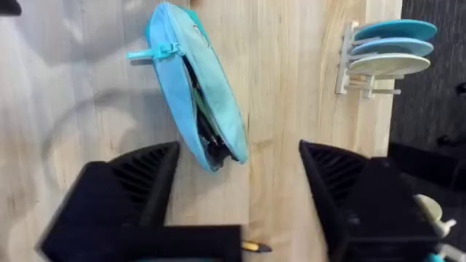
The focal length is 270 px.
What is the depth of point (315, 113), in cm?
48.7
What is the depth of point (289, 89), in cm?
46.0
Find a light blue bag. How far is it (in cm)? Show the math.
Position in the image: (194, 87)
Endpoints: (150, 19), (245, 160)
Size in the image = √((245 - 150)² + (160 - 19)²) = 170 px
Actual size ≈ 22.6 cm
Distance = focal length × actual size / size in the image = 270 × 22.6 / 170 = 35.9 cm
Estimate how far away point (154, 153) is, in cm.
16.2
